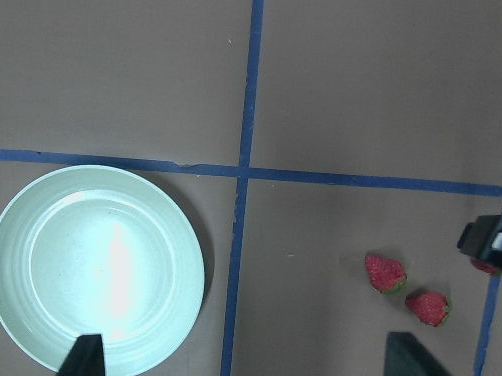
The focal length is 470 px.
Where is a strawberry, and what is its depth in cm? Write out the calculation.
Position in the image: (432, 307)
Edges: (417, 293), (444, 320)
Size in the image = sqrt((444 - 417)^2 + (320 - 293)^2) = 38 px
Real size ≈ 3.2 cm
Distance from the camera = focal length * real size / size in the image = 470 * 3.2 / 38 = 39.6 cm
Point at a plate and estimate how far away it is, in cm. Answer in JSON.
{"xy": [94, 251], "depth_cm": 43.3}
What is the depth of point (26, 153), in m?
0.43
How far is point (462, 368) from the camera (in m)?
0.44
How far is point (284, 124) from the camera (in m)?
0.41
